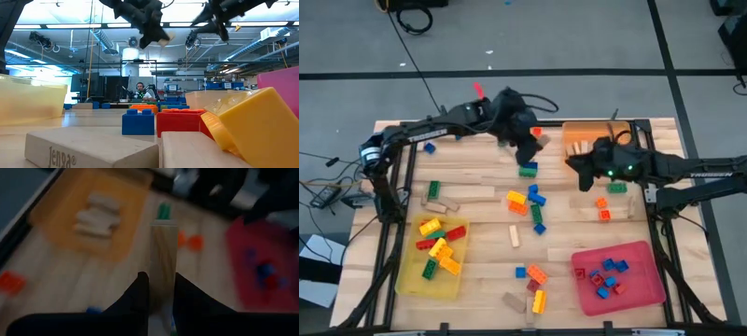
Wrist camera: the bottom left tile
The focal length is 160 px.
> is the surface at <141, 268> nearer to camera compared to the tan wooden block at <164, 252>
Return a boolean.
false
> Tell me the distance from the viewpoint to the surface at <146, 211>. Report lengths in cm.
approximately 45.1 cm
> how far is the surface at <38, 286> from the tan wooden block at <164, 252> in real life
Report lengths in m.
approximately 0.299 m
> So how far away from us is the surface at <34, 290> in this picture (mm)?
approximately 283 mm
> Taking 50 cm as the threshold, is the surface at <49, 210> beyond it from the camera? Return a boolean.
false
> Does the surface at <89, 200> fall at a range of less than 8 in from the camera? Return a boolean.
false
